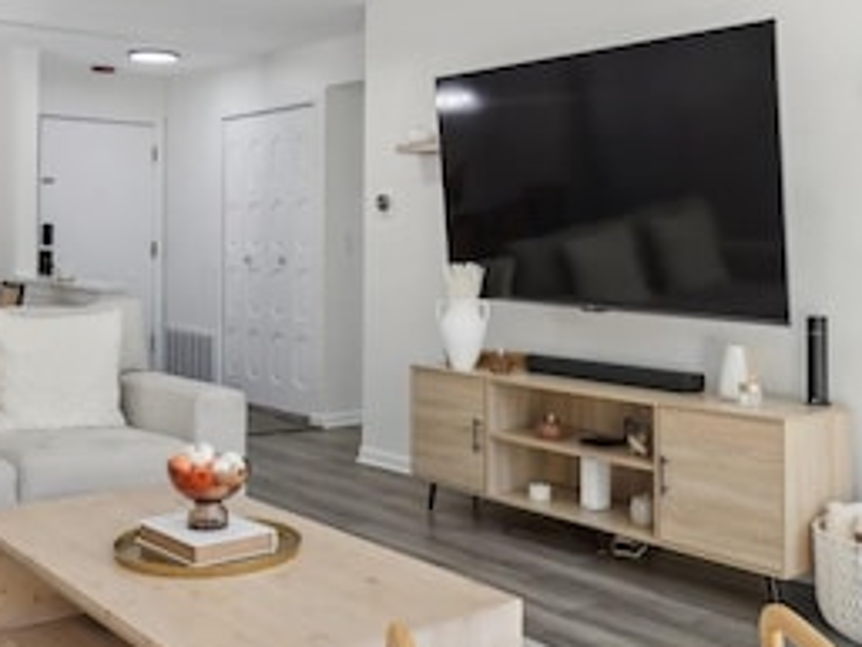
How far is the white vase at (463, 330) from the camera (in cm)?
454.3
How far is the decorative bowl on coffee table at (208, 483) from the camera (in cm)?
252.5
